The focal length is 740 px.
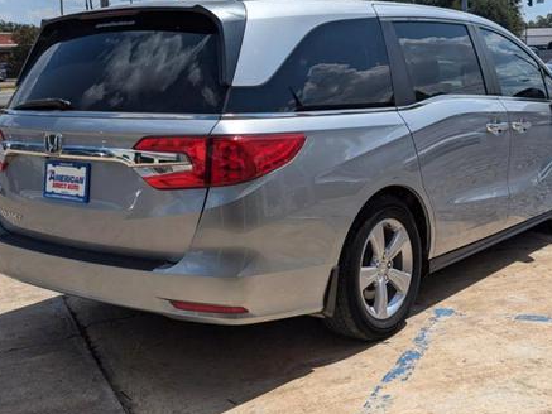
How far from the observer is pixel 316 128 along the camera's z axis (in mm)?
3463

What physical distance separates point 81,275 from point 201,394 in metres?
0.80

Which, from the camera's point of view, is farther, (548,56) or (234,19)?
(548,56)

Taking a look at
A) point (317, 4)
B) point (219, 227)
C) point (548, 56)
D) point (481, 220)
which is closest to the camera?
point (219, 227)

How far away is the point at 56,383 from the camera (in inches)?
148

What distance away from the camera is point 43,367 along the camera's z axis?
13.0 feet

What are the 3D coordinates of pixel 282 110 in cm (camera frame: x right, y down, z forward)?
(3, -44, 339)

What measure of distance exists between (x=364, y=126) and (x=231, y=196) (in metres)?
0.93

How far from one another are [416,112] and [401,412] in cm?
167

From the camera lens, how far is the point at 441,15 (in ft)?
15.4

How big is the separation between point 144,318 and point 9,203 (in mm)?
1141

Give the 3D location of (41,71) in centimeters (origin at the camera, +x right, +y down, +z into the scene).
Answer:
(-127, -74, 404)

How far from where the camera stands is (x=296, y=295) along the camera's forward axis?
3.47 metres

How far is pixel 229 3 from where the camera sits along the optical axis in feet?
11.6

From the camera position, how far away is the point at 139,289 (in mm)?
3325

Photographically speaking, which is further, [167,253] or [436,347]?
[436,347]

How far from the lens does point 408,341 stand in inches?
160

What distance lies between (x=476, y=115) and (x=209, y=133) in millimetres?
2136

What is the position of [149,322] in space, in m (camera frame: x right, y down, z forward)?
(-0.76, 0.70, 4.55)

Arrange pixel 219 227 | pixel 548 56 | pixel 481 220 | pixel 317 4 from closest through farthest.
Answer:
pixel 219 227
pixel 317 4
pixel 481 220
pixel 548 56

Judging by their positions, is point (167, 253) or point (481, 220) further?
point (481, 220)

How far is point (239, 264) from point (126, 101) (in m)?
0.93

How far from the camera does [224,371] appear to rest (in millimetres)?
3832
